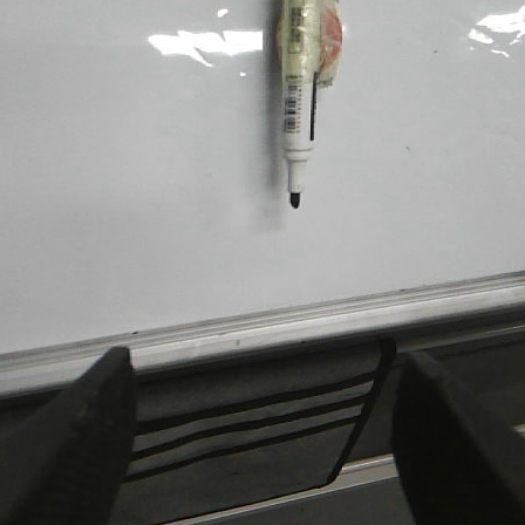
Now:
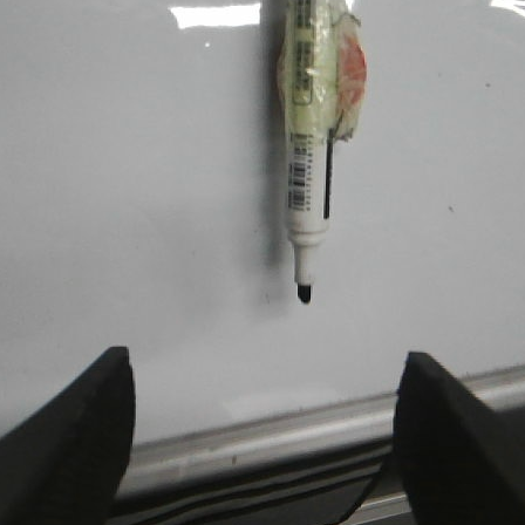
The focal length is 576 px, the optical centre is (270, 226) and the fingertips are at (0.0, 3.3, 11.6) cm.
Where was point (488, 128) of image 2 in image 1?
[437, 87]
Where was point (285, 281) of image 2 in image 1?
[281, 197]
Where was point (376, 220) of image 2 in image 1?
[352, 154]
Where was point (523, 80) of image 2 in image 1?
[463, 49]
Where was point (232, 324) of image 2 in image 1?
[239, 231]
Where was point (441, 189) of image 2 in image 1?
[401, 134]
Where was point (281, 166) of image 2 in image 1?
[278, 107]
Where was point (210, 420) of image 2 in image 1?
[219, 311]
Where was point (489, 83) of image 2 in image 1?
[436, 51]
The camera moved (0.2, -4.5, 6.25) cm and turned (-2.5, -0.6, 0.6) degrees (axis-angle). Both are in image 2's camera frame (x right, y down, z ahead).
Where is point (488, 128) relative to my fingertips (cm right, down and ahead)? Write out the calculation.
Match in image 1: (437, 87)
Lens distortion: small
With the camera's turn undone = (437, 87) rotated by (2.5, 0.6, -0.6) degrees = (444, 58)
Disparity in y = 58 - 128 = -70 px
Pixels from centre = 58 - 226 = -168 px
Depth = (focal length × move down - pixels from centre × move ahead) / disparity = (576 × (-4.5) - (-168) × 6.25) / (-70) = (-2592 - (-1050)) / (-70) = -1542 / (-70) = 22.0 cm
Right of the camera = (x - centre x) × depth / focal length = (488 - 270) × 22.0 / 576 = 8.3 cm
Down from the camera = (y - centre y) × depth / focal length = (128 - 226) × 22.0 / 576 = -3.7 cm
Offset = (right, down, depth) - fingertips = (8.3, -3.7, 22.0) - (0.0, 3.3, 11.6) = (8.3, -7.0, 10.4) cm
Would the fingertips close on that exact spot? no
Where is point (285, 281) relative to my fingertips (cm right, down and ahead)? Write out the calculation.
Match in image 1: (281, 197)
Lens distortion: small
With the camera's turn undone = (281, 197) rotated by (2.5, 0.6, -0.6) degrees = (287, 172)
Disparity in y = 172 - 281 = -109 px
Pixels from centre = 172 - 226 = -54 px
Depth = (focal length × move down - pixels from centre × move ahead) / disparity = (576 × (-4.5) - (-54) × 6.25) / (-109) = (-2592 - (-337.5)) / (-109) = -2254.5 / (-109) = 20.7 cm
Right of the camera = (x - centre x) × depth / focal length = (285 - 270) × 20.7 / 576 = 0.5 cm
Down from the camera = (y - centre y) × depth / focal length = (281 - 226) × 20.7 / 576 = 2.0 cm
Offset = (right, down, depth) - fingertips = (0.5, 2.0, 20.7) - (0.0, 3.3, 11.6) = (0.5, -1.3, 9.1) cm
Would the fingertips close on that exact spot? no
